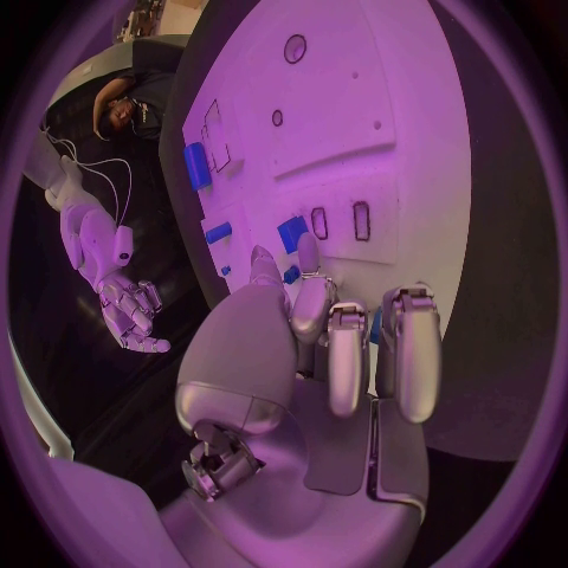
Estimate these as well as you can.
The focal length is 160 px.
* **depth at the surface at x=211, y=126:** 15 cm
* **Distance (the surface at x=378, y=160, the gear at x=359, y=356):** not found
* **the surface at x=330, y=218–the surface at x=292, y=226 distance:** 3 cm
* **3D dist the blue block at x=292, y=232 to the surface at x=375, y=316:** 9 cm
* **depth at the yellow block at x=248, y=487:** not in view
